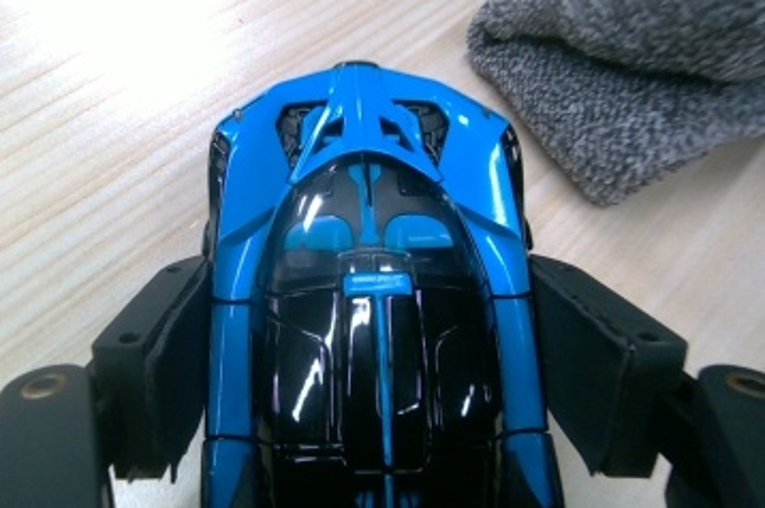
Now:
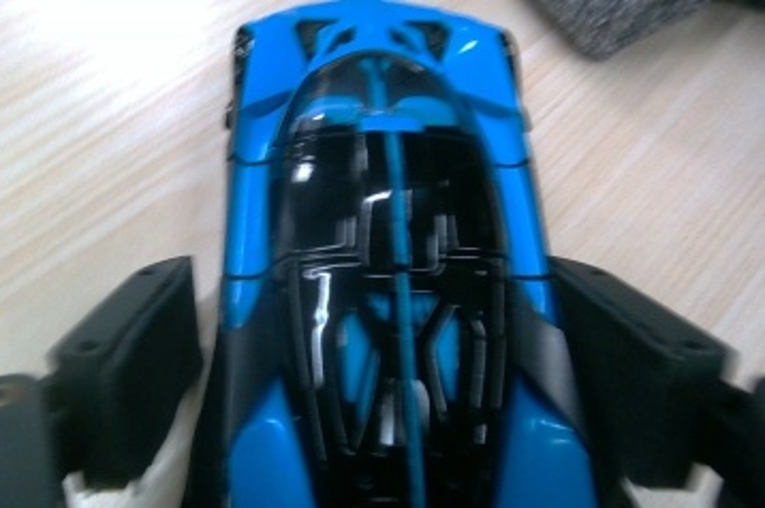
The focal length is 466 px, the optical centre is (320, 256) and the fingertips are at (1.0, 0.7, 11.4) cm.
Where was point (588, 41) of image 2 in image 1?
[592, 189]
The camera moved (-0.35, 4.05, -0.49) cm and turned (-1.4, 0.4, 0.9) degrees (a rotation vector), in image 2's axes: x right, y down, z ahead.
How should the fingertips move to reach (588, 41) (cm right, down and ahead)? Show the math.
Same point in image 1: (592, 189)
Lens distortion: small
Without the rotation = (592, 189) rotated by (1.4, -0.4, -0.9) degrees = (588, 173)
Shift in y = 173 - 41 = 132 px
Pixels from centre = 173 - 256 = -83 px
Depth = (focal length · move down - pixels from centre · move ahead) / shift = (466 · 4.05 - (-83) · (-0.49)) / 132 = (1887.3 - 40.67) / 132 = 1846.63 / 132 = 14.0 cm
Right of the camera = (x - centre x) · depth / focal length = (588 - 320) · 14.0 / 466 = 8.1 cm
Down from the camera = (y - centre y) · depth / focal length = (41 - 256) · 14.0 / 466 = -6.5 cm
Offset = (right, down, depth) - fingertips = (8.1, -6.5, 14.0) - (1.0, 0.7, 11.4) = (7.1, -7.2, 2.6) cm
Between the fingers? no
